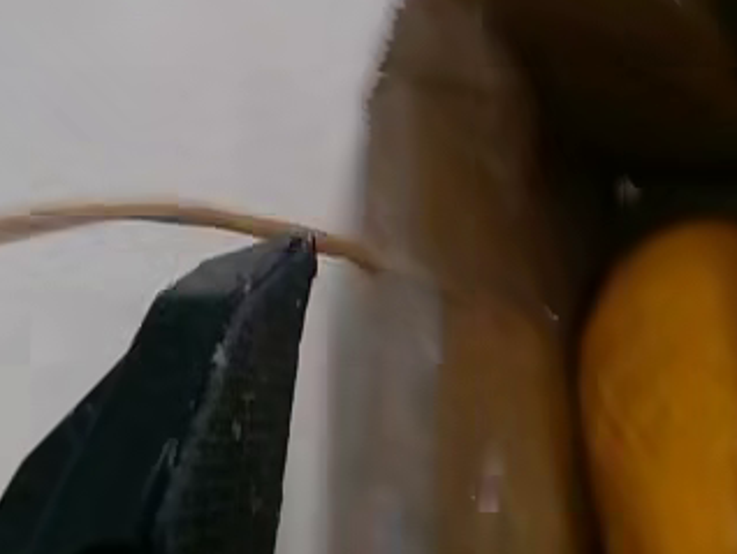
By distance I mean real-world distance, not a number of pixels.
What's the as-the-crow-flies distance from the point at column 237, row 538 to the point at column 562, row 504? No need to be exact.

The point at column 562, row 504 lies at a distance from the point at column 237, row 538 of about 9 cm.

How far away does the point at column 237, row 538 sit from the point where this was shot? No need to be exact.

The point at column 237, row 538 lies at roughly 8 cm from the camera.

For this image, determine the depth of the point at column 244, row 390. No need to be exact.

Seen from the camera, the point at column 244, row 390 lies at a depth of 8 cm.

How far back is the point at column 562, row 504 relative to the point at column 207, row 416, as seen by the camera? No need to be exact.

The front-to-back separation from the point at column 207, row 416 back to the point at column 562, row 504 is 8 cm.

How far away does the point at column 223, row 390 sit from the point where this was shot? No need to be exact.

From the viewpoint of this photo, the point at column 223, row 390 is 7 cm away.

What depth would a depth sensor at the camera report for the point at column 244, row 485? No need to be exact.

The depth of the point at column 244, row 485 is 8 cm.

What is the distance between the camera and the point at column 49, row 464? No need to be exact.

As far as I can tell, the point at column 49, row 464 is 7 cm from the camera.

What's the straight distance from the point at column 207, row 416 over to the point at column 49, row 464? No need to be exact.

A straight line from the point at column 207, row 416 to the point at column 49, row 464 would be 1 cm long.

